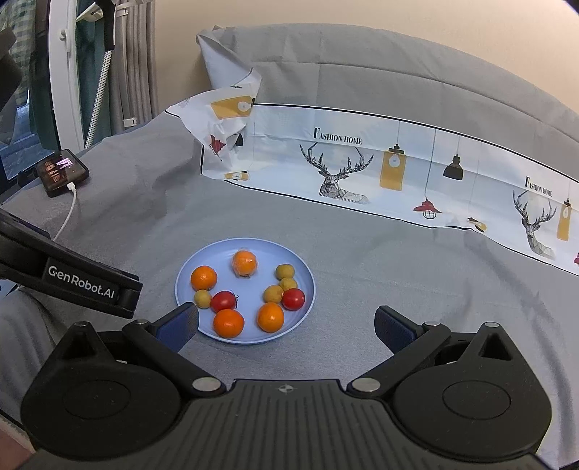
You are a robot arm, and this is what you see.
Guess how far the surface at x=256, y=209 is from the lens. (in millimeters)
557mm
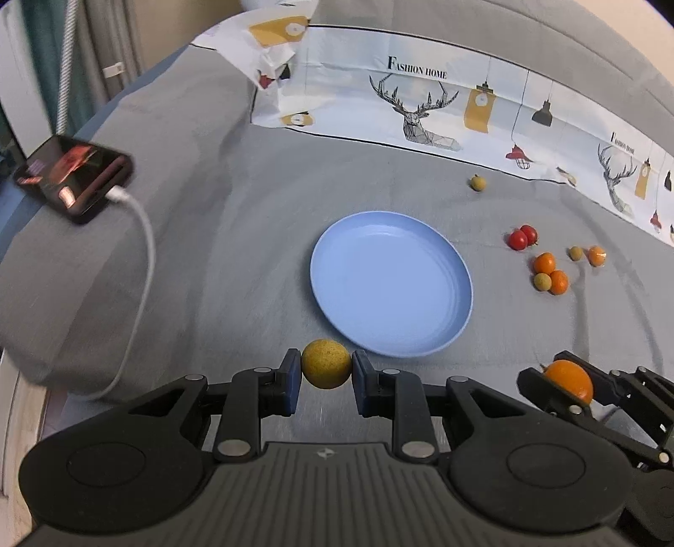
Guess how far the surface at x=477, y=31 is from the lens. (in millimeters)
423mm
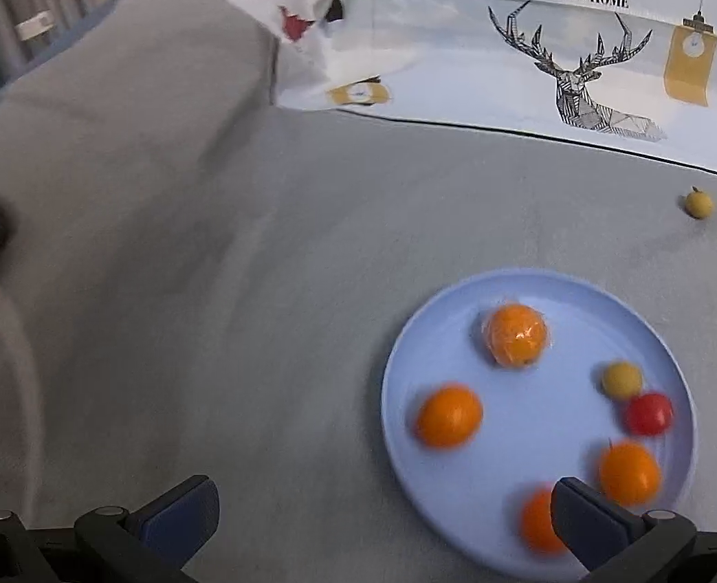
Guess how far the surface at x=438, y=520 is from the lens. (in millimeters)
236mm
